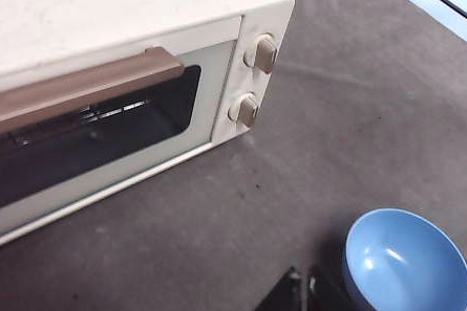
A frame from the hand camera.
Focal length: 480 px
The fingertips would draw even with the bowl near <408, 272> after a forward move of thirty-three centimetres.
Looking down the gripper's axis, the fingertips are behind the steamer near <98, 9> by twenty-four centimetres.
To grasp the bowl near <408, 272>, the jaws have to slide right.
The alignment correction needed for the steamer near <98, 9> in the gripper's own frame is fourteen centimetres left and six centimetres up.
